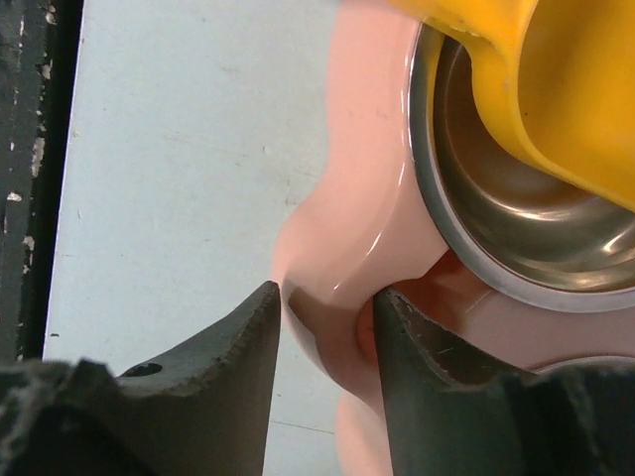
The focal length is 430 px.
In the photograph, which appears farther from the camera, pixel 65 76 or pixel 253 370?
pixel 65 76

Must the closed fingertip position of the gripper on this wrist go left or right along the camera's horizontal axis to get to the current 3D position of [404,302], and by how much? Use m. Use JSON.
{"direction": "right", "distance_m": 0.022}

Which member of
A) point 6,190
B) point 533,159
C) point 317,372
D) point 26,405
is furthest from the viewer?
point 317,372

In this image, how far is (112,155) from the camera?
0.158 m

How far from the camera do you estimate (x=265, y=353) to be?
13.1 centimetres

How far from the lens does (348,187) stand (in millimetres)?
141

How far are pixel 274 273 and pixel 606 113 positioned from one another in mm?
122

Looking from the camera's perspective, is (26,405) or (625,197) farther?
(625,197)

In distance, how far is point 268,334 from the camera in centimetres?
13.4

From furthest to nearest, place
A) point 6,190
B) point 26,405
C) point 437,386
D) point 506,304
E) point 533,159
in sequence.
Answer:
point 6,190, point 506,304, point 533,159, point 437,386, point 26,405

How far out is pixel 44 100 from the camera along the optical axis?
0.489 feet

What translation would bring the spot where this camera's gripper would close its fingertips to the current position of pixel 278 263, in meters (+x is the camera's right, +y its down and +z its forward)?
(-0.017, -0.008, 0.018)

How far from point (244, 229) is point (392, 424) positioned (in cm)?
9.2

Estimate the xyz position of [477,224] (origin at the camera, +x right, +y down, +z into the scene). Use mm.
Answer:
(51, -4, 136)

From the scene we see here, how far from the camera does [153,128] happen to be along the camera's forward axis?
0.514 feet

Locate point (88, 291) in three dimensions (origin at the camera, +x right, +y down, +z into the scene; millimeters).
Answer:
(-92, 21, 173)

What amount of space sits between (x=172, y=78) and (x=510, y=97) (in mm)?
113

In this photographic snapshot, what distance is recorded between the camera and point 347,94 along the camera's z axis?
5.15 inches

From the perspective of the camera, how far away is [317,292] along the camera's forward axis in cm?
13.3

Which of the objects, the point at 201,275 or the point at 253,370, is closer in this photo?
the point at 253,370

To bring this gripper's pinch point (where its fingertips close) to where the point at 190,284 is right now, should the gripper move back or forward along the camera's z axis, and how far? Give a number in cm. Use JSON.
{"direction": "forward", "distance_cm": 2.7}

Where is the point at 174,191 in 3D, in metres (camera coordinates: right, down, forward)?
(-0.055, -0.018, 0.165)

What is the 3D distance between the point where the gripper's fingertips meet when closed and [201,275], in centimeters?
5.6

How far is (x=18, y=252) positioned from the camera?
0.534 feet

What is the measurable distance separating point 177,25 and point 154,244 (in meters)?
0.081

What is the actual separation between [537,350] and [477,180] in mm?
61

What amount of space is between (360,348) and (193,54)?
11.6cm
